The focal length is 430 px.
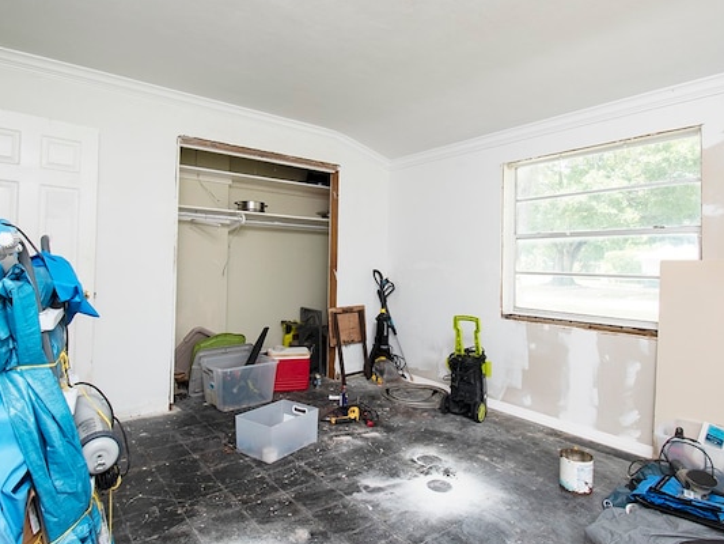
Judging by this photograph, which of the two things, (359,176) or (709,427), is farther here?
(359,176)

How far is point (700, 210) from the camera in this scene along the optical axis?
2.86m

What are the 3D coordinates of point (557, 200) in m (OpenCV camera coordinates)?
(1.65, -0.61, 3.68)

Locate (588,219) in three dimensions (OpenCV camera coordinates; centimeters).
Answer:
(179, -42, 347)

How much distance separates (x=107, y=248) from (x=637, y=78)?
391 cm

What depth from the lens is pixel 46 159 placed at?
9.21 ft

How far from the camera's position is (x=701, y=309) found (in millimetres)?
2746

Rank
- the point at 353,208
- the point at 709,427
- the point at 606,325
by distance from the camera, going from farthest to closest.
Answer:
the point at 353,208, the point at 606,325, the point at 709,427

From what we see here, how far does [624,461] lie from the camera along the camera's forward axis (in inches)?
115

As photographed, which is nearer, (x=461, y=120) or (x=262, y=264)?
(x=461, y=120)

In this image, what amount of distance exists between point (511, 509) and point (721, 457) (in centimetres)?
126

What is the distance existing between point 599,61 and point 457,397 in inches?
103

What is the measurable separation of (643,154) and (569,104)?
637 mm

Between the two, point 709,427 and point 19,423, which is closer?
point 19,423

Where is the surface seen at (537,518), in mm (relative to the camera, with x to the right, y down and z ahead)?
(873, 1231, 2233)

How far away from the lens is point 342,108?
3.80 m

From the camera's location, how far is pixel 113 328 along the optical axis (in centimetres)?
324

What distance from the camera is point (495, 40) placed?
2.63m

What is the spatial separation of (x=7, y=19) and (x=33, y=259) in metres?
1.85

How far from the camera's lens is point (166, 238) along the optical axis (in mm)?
3473

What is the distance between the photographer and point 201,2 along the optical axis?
227 centimetres

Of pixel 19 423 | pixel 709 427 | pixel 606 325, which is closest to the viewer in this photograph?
pixel 19 423

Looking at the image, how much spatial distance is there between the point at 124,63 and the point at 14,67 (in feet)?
2.29
